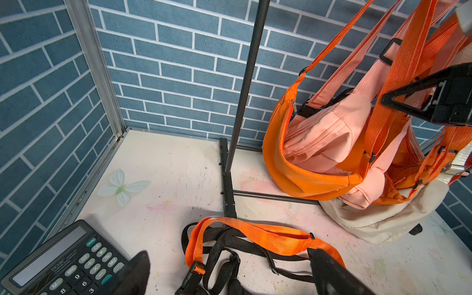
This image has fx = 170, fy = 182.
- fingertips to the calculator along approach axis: 11.7cm.
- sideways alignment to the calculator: Left by 27.3cm.
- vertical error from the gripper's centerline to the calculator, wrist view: Down by 19.6cm.
